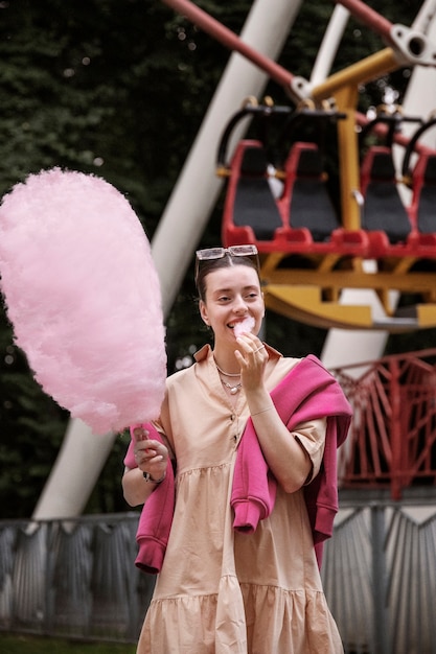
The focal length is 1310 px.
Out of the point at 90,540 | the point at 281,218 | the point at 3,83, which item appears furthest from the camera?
the point at 3,83

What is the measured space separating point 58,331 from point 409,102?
32.7 feet

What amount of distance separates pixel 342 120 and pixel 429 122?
0.73m

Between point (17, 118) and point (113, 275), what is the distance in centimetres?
1101

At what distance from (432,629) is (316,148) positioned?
12.6 ft

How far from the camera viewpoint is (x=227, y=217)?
8.16 metres

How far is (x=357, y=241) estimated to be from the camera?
27.9ft

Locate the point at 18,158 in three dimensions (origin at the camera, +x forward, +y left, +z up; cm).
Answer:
(1244, 189, 160)

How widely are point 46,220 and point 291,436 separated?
2.20 feet

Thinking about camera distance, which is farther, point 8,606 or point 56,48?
point 56,48

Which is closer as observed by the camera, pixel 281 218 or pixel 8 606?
pixel 281 218

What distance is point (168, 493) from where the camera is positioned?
9.26 feet

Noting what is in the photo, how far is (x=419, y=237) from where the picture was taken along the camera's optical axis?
8.67m

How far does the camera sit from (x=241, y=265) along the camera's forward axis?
2844mm

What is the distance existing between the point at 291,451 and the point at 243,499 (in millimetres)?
138

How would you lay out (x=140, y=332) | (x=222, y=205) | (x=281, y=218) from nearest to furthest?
(x=140, y=332)
(x=281, y=218)
(x=222, y=205)

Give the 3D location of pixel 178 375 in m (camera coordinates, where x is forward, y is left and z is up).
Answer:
(2.98, 0.09, -0.11)

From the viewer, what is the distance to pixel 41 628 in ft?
33.4

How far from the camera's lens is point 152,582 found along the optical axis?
8242 millimetres

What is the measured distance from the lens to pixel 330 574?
695cm

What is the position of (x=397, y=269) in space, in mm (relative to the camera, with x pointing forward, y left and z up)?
(8883, -1215, 392)

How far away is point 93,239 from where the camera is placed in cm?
271

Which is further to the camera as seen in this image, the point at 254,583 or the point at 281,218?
the point at 281,218
